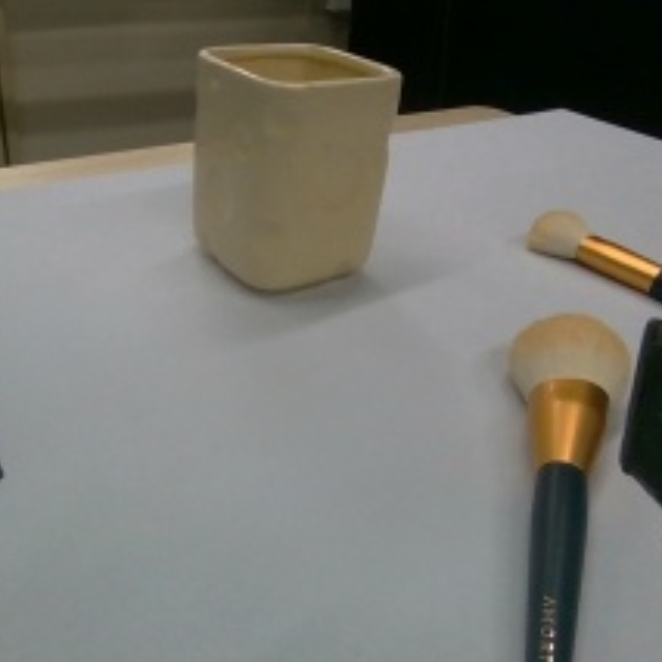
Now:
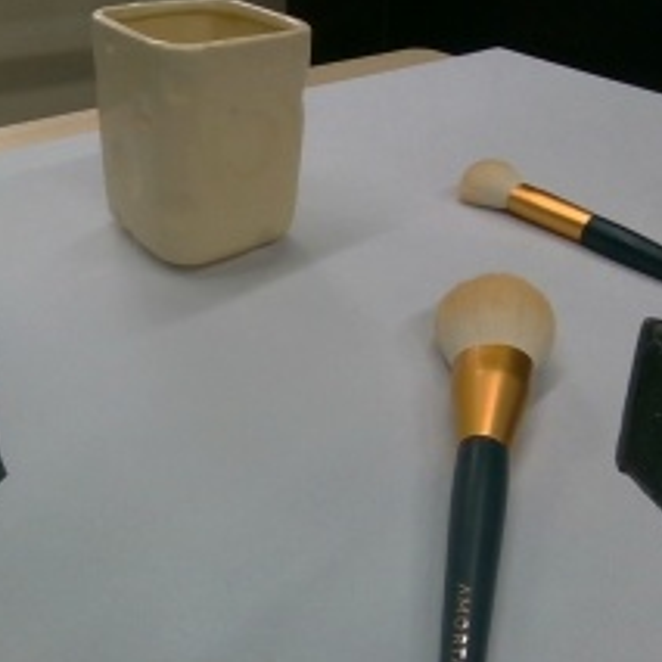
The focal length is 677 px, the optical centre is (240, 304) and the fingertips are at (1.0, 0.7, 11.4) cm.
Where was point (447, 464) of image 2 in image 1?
[525, 489]
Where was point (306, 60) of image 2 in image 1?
[395, 105]
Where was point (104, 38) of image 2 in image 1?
[210, 74]
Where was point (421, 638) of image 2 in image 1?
[502, 649]
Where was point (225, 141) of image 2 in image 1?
[317, 174]
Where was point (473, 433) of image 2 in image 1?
[553, 459]
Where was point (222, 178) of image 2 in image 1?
[311, 209]
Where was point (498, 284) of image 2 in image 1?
[575, 323]
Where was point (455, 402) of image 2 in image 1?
[532, 431]
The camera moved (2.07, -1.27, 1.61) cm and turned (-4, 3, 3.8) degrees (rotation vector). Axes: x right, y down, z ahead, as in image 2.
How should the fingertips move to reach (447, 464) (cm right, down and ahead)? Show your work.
Match in image 1: (525, 489)
Lens distortion: small
Without the rotation = (525, 489) rotated by (4, -3, -3.8) degrees = (490, 419)
Disparity in y = 419 − 464 = -45 px
Pixels from centre = 419 − 304 = 115 px
Depth = (focal length × move down − pixels from centre × move ahead) ÷ disparity = (677 × (-1.27) − 115 × 1.61) ÷ (-45) = (-859.79 − 185.15) ÷ (-45) = -1044.94 ÷ (-45) = 23.2 cm
Right of the camera = (x − centre x) × depth ÷ focal length = (447 − 240) × 23.2 ÷ 677 = 7.1 cm
Down from the camera = (y − centre y) × depth ÷ focal length = (464 − 304) × 23.2 ÷ 677 = 5.5 cm
Offset = (right, down, depth) − fingertips = (7.1, 5.5, 23.2) − (1.0, 0.7, 11.4) = (6.1, 4.8, 11.8) cm
If I closed now, would that point be between the fingertips? no
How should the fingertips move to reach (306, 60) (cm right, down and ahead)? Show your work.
Match in image 1: (395, 105)
Lens distortion: small
Without the rotation = (395, 105) rotated by (4, -3, -3.8) degrees = (346, 46)
Disparity in x = 346 − 306 = 40 px
Pixels from centre = 346 − 240 = 106 px
Depth = (focal length × move right − pixels from centre × move ahead) ÷ disparity = (677 × 2.07 − 106 × 1.61) ÷ 40 = (1401.39 − 170.66) ÷ 40 = 1230.73 ÷ 40 = 30.8 cm
Right of the camera = (x − centre x) × depth ÷ focal length = (306 − 240) × 30.8 ÷ 677 = 3.0 cm
Down from the camera = (y − centre y) × depth ÷ focal length = (60 − 304) × 30.8 ÷ 677 = -11.1 cm
Offset = (right, down, depth) − fingertips = (3.0, -11.1, 30.8) − (1.0, 0.7, 11.4) = (2.0, -11.8, 19.4) cm
If I closed now, would that point be between the fingertips? no
